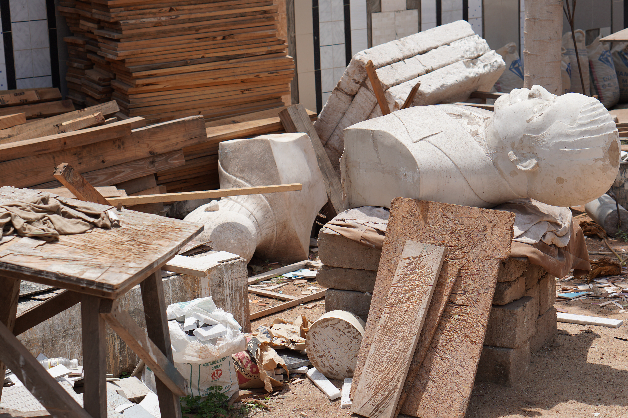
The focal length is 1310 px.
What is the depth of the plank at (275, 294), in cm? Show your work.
Edges: (248, 288), (296, 299)
Actual span ≈ 25.2 cm
Apparent span = √((296 - 248)² + (299 - 288)²) = 49 px
Depth = focal length × actual span / apparent span = 1310 × 25.2 / 49 = 673.7 cm
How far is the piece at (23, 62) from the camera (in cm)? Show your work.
Edges: (23, 49), (25, 77)
Actual span ≈ 20.9 cm
Apparent span = √((25 - 23)² + (77 - 49)²) = 28 px
Depth = focal length × actual span / apparent span = 1310 × 20.9 / 28 = 977.8 cm
